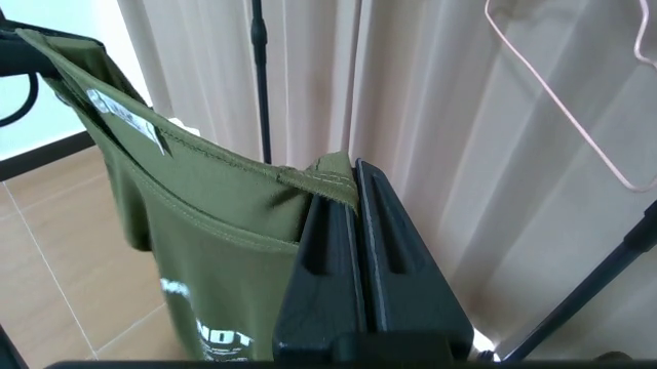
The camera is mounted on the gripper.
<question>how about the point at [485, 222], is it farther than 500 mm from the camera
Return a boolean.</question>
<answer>true</answer>
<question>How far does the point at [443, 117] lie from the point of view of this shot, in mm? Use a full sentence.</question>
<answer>In camera coordinates, the point at [443, 117] has a depth of 707 mm.</answer>
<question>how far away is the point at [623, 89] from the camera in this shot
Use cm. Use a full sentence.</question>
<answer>From the lens, the point at [623, 89] is about 49.3 cm away.</answer>
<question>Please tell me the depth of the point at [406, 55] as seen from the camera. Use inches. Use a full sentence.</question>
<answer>From the lens, the point at [406, 55] is about 28.0 in away.</answer>
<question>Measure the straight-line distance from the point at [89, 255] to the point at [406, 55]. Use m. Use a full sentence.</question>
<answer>The distance from the point at [89, 255] to the point at [406, 55] is 1.370 m.</answer>
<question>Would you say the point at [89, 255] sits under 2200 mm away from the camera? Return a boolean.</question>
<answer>true</answer>
